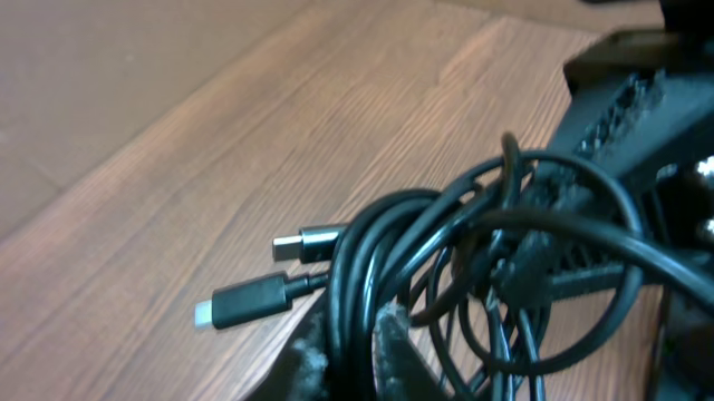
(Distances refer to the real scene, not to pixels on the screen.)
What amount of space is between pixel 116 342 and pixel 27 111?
1.054ft

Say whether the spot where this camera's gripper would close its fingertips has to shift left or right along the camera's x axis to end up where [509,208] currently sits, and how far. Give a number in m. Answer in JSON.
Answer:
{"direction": "right", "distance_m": 0.044}

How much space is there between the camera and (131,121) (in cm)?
58.0

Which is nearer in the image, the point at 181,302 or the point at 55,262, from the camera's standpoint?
the point at 181,302

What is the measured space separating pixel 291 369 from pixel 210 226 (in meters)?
0.453

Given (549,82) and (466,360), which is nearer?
(466,360)

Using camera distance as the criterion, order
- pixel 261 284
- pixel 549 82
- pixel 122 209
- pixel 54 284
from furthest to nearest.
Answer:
pixel 549 82 → pixel 122 209 → pixel 54 284 → pixel 261 284

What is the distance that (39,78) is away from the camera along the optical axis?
0.460 meters

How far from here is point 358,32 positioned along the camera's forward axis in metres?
0.724

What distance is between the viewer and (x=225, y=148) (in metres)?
0.560

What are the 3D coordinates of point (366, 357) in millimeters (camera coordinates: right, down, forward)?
(2, 36, 84)

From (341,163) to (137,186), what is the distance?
30.2 centimetres

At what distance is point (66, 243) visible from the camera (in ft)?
1.569

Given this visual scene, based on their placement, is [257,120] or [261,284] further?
[257,120]

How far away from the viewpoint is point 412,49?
0.678m

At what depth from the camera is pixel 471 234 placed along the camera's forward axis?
108 mm

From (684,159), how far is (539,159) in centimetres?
3.6

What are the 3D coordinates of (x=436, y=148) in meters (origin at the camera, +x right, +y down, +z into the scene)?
(0.114, -0.076, 0.529)

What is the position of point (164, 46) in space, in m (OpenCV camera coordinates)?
(-0.311, -0.249, 0.578)

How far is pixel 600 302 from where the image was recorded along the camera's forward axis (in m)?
0.385

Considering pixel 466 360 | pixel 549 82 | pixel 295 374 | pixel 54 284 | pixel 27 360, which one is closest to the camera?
pixel 295 374

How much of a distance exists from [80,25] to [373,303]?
1.943 feet

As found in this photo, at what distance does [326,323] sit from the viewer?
84 mm

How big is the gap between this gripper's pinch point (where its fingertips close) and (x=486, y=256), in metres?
0.046

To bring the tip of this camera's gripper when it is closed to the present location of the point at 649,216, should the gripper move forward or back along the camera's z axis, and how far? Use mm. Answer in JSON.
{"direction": "forward", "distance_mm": 24}

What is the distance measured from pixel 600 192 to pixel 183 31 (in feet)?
2.190

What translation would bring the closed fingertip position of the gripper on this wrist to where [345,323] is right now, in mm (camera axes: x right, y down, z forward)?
(-2, -5, -9)
